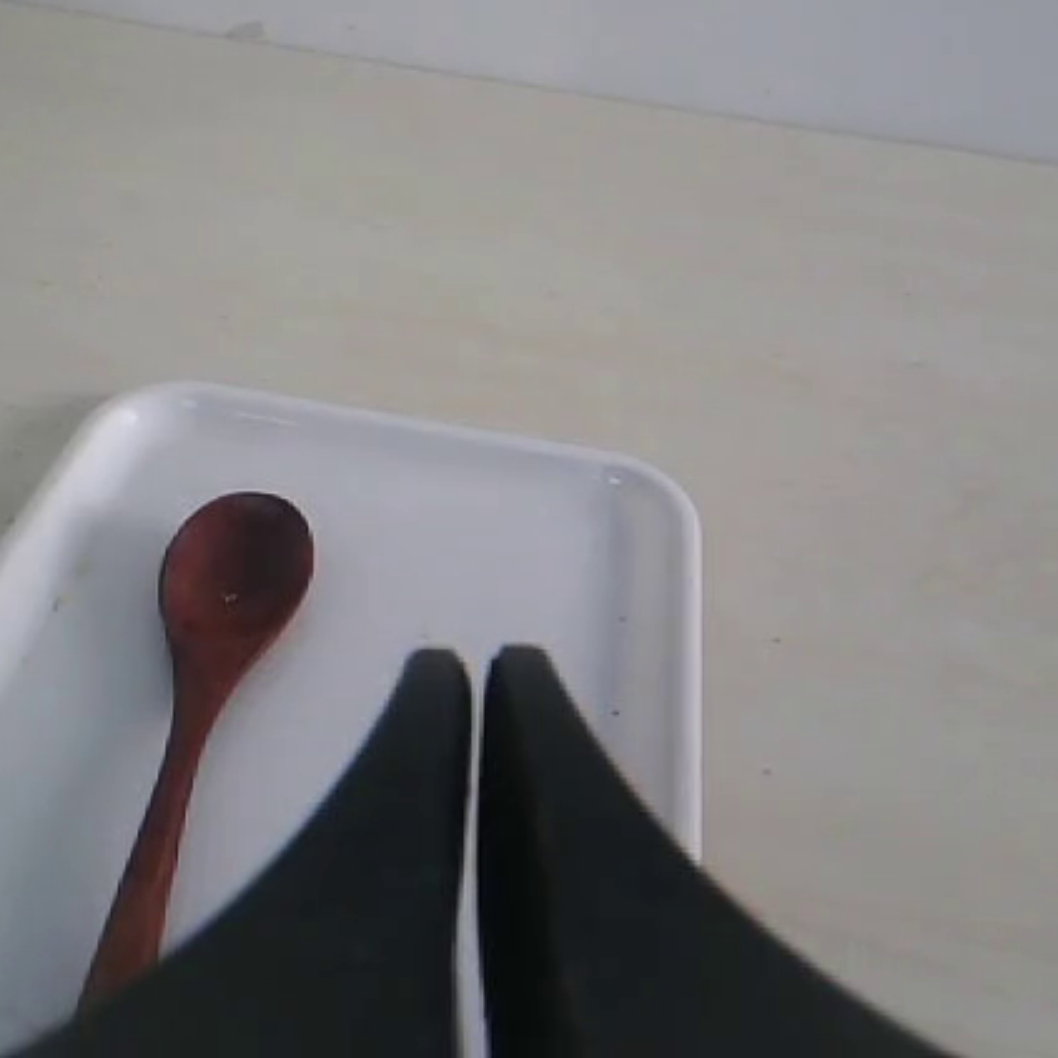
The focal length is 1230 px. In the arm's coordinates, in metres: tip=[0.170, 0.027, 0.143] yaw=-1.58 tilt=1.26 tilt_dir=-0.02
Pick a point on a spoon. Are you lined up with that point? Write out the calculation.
Spoon: at (211, 658)
Where the gripper would land, going straight down: below the picture
Gap right in the picture ~ -0.063 m
Gap up in the picture ~ 0.140 m
Picture right, in the arm's axes = (cos(yaw), sin(yaw)) = (cos(-1.58), sin(-1.58)) = (-0.009, -1.000)
Picture up, in the arm's axes = (-sin(yaw), cos(yaw)) = (1.000, -0.009)
Move = gap right * picture right + gap up * picture up = -0.063 * (-0.009, -1.000) + 0.140 * (1.000, -0.009) = (0.141, 0.062) m
Target = tip + move = (0.170, 0.027) + (0.141, 0.062) = (0.311, 0.089) m
Length of the move = sqrt(0.141**2 + 0.062**2) = 0.154 m
Lined up (within 0.02 m)? 0.154 >= 0.02, so no
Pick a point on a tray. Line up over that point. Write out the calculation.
Tray: at (452, 485)
Where the gripper would land, going straight down: below the picture
Gap right in the picture ~ -0.002 m
Gap up in the picture ~ 0.224 m
Picture right, in the arm's axes = (cos(yaw), sin(yaw)) = (cos(-1.58), sin(-1.58)) = (-0.009, -1.000)
Picture up, in the arm's axes = (-sin(yaw), cos(yaw)) = (1.000, -0.009)
Move = gap right * picture right + gap up * picture up = -0.002 * (-0.009, -1.000) + 0.224 * (1.000, -0.009) = (0.224, 0.000) m
Target = tip + move = (0.170, 0.027) + (0.224, 0.000) = (0.394, 0.027) m
Length of the move = sqrt(0.224**2 + 0.000**2) = 0.224 m
Lined up already (within 0.02 m)? 0.224 >= 0.02, so no
